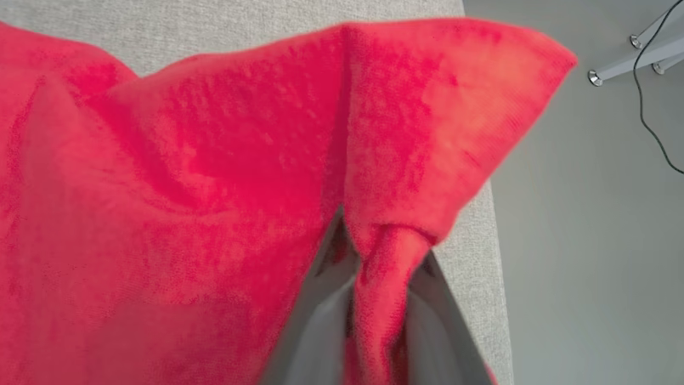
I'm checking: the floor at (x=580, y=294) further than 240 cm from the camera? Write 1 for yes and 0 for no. 0
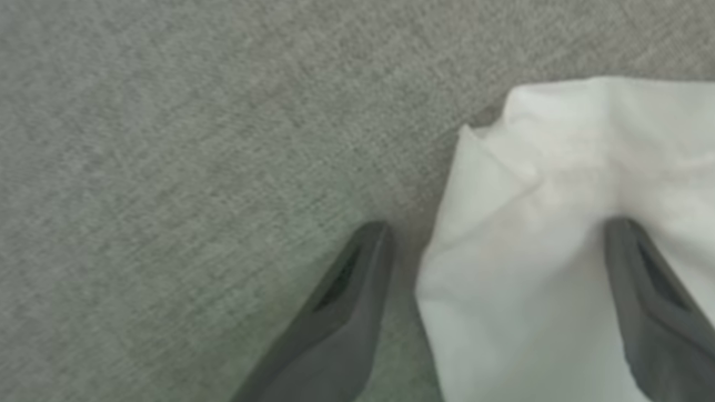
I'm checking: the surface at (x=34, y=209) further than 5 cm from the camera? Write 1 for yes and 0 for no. 1
